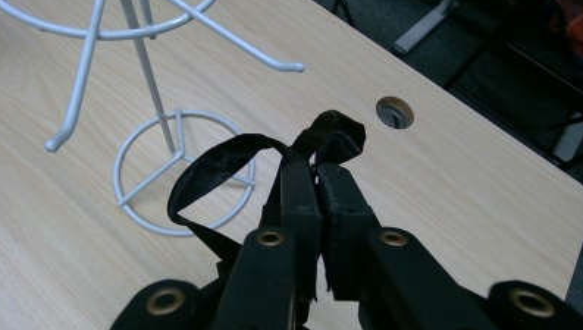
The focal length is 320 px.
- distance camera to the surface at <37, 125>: 312 millimetres
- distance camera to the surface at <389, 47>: 1432 millimetres
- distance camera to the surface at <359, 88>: 406 millimetres
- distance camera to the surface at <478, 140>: 400 millimetres
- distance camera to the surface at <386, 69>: 430 millimetres
